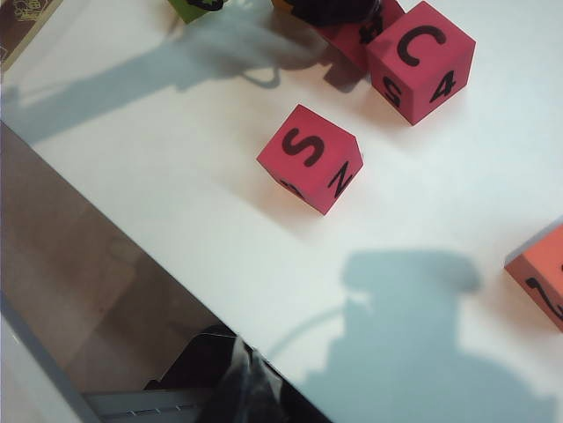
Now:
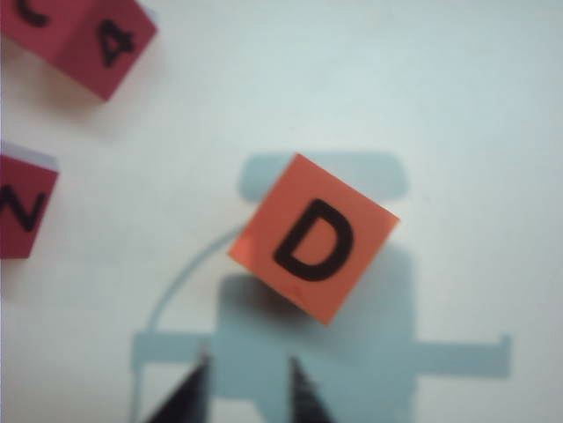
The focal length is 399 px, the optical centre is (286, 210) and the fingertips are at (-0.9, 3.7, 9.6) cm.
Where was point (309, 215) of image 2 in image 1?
out of view
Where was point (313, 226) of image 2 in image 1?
out of view
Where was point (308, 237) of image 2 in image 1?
out of view
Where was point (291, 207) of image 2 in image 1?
out of view
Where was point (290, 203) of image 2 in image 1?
out of view
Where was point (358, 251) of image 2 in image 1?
out of view
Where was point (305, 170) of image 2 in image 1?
out of view
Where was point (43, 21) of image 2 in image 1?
[414, 63]
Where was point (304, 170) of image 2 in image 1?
out of view
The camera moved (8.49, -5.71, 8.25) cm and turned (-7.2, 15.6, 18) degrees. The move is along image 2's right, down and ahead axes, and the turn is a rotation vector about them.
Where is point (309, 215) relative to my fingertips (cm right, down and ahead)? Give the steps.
Same point in image 1: out of view, so can't triangulate
Depth by eye ≈ 16.2 cm
Right of the camera = (x − centre x) × depth ÷ focal length = (309 − 286) × 16.2 ÷ 399 = 0.9 cm
Down from the camera = (y − centre y) × depth ÷ focal length = (215 − 210) × 16.2 ÷ 399 = 0.2 cm
Offset = (right, down, depth) − fingertips = (0.9, 0.2, 16.2) − (-0.9, 3.7, 9.6) = (1.8, -3.5, 6.6) cm
Between the fingers? no
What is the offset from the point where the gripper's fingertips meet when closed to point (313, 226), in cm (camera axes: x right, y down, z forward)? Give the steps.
Same point in image 1: out of view, so can't triangulate
Depth by eye ≈ 16.1 cm
Right of the camera = (x − centre x) × depth ÷ focal length = (313 − 286) × 16.1 ÷ 399 = 1.1 cm
Down from the camera = (y − centre y) × depth ÷ focal length = (226 − 210) × 16.1 ÷ 399 = 0.6 cm
Offset = (right, down, depth) − fingertips = (1.1, 0.6, 16.1) − (-0.9, 3.7, 9.6) = (2.0, -3.1, 6.5) cm
Between the fingers? no
